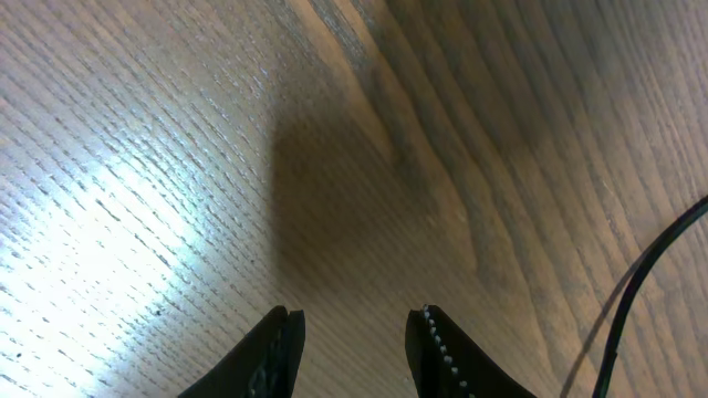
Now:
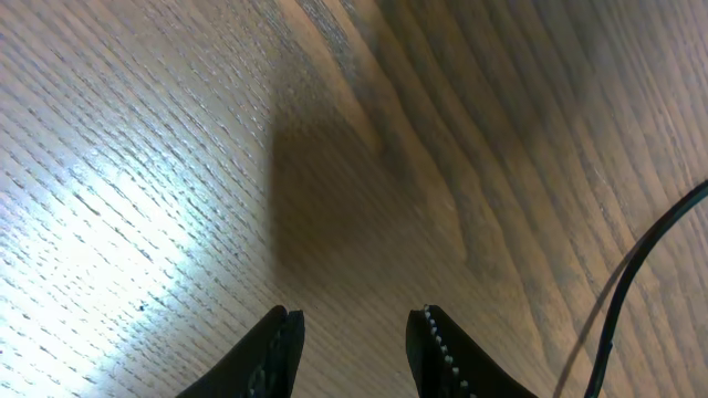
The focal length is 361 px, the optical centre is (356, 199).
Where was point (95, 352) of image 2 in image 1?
[111, 355]
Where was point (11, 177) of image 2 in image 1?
[36, 183]
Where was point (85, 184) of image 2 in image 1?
[107, 190]
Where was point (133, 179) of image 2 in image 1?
[154, 187]
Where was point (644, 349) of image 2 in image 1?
[647, 358]
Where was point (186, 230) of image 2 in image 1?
[204, 237]
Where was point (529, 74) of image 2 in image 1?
[541, 88]
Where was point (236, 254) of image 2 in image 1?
[252, 261]
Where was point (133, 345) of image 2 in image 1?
[148, 349]
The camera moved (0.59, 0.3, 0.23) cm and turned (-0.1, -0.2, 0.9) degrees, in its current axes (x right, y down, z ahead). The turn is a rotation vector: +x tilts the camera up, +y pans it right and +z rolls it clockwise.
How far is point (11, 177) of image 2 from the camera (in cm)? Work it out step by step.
Same point in image 1: (36, 183)
Lens distortion: small
Without the rotation = (36, 183) rotated by (0.1, 0.2, -0.9) degrees = (38, 187)
Disparity in x = 38 - 11 = 27 px
Pixels from centre = 38 - 356 = -318 px
Depth = (focal length · move right - pixels from centre · move ahead) / disparity = (361 · 0.59 - (-318) · 0.23) / 27 = (212.99 - (-73.14)) / 27 = 286.13 / 27 = 10.6 cm
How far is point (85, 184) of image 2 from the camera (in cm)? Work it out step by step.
Same point in image 1: (107, 190)
Lens distortion: small
Without the rotation = (107, 190) rotated by (0.1, 0.2, -0.9) degrees = (109, 193)
Disparity in x = 109 - 85 = 24 px
Pixels from centre = 109 - 356 = -247 px
Depth = (focal length · move right - pixels from centre · move ahead) / disparity = (361 · 0.59 - (-247) · 0.23) / 24 = (212.99 - (-56.81)) / 24 = 269.8 / 24 = 11.2 cm
